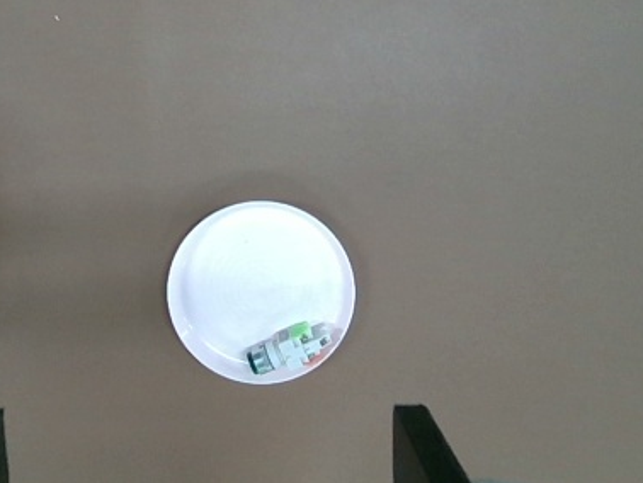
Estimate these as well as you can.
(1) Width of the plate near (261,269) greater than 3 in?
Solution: yes
